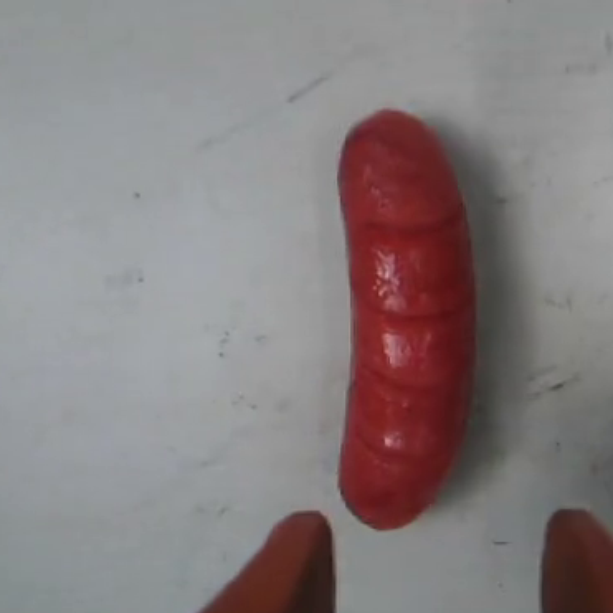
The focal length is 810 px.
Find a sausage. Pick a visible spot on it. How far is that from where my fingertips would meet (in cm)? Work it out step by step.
Where the fingertips would meet: pixel (439, 576), depth ≈ 12.0 cm
Sausage: pixel (400, 194), depth ≈ 17.1 cm
Forward = object depth - fingertip depth = 17.1 - 12.0 = 5.1 cm
Right of the fingertips ≈ -0.7 cm
Down from the fingertips ≈ -6.7 cm
Straight-line distance = √(forward² + right² + down²) = √(5.1² + (-0.7)² + (-6.7)²) = 8.4 cm
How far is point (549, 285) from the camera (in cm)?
19.9
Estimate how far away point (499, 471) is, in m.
0.204
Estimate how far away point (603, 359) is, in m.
0.201
